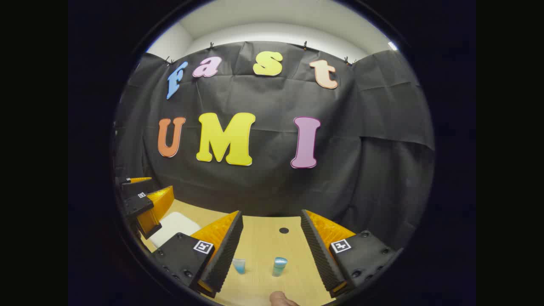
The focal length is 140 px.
Report the depth value at the surface at <357, 125>. In centimeters, please. Just the number.
82.0
Could you work out the distance between the surface at <341, 185> and the surface at <357, 125>? In centimeters, please. Just the number.
50.3
Which one's further back, the surface at <233, 144> or the surface at <325, 209>?
surface at <325, 209>
What's the depth to the surface at <206, 186>? In centimeters, please. Just the number.
78.4
